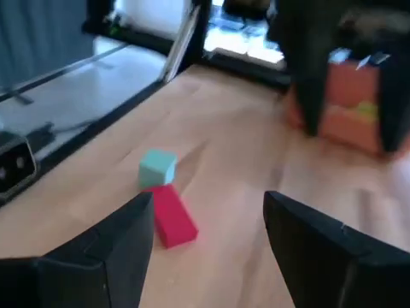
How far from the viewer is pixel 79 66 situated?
8.001 ft

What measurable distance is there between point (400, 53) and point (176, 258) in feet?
0.718

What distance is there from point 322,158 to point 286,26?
0.261 metres

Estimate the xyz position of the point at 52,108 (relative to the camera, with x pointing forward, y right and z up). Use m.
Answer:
(1.856, -1.061, 0.318)

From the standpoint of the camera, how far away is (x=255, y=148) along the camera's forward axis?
382mm

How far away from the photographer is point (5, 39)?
5.619 feet

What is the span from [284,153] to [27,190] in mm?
309

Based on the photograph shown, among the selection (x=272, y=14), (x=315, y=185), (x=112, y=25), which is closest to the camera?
(x=272, y=14)

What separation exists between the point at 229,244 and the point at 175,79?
13.70 inches

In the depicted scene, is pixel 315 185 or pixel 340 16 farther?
pixel 315 185

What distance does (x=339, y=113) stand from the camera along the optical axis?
0.399 meters

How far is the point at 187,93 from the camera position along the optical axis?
477 millimetres

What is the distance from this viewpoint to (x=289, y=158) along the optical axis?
1.238ft

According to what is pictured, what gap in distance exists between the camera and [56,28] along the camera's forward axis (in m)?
2.070

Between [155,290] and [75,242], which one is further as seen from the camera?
[155,290]

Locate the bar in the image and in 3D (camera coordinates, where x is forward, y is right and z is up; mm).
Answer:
[174,217], at (247, -27, -57)

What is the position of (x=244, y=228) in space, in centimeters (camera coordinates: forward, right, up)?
(27.1, 3.8, -7.2)

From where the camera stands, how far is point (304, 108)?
6.77 inches
